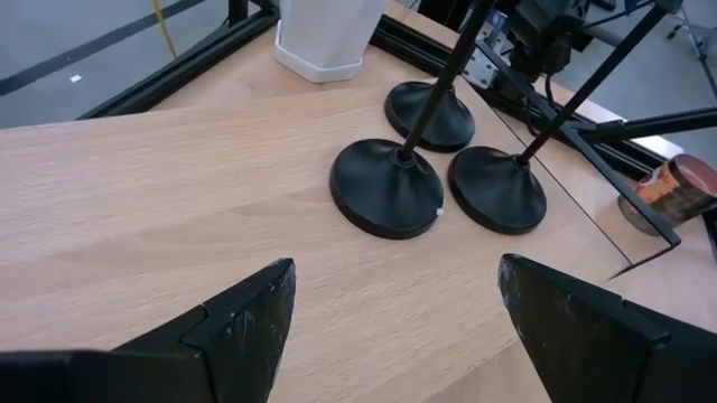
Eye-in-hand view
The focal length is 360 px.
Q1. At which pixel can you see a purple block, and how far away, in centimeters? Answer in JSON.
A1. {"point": null, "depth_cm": null}

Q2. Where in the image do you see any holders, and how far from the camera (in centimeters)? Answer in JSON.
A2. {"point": [384, 199], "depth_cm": 19.4}

